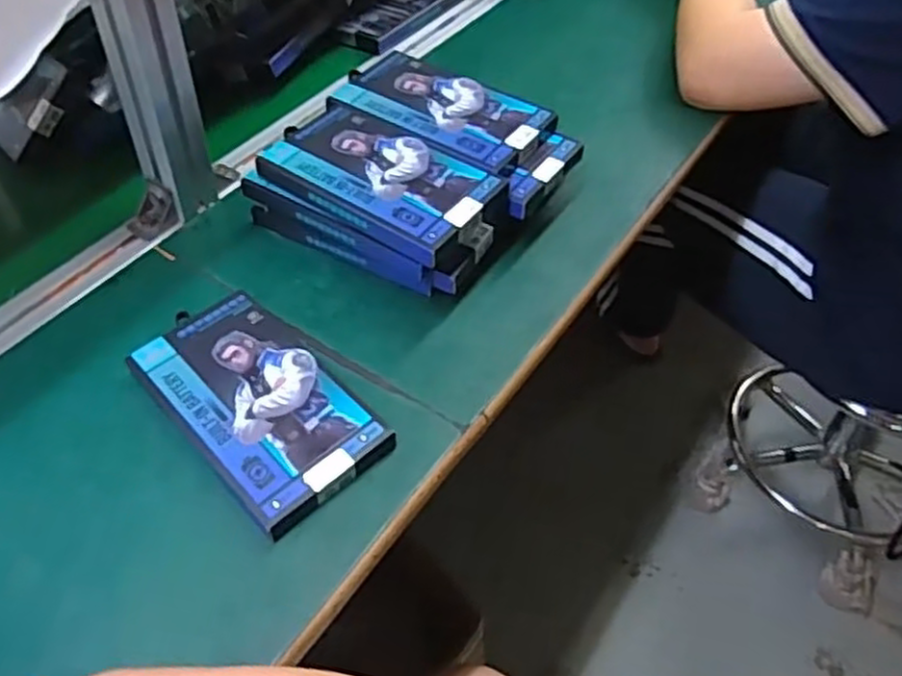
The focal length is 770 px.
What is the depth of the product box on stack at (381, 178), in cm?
57.0
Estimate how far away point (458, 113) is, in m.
0.62
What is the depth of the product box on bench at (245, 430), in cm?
49.5
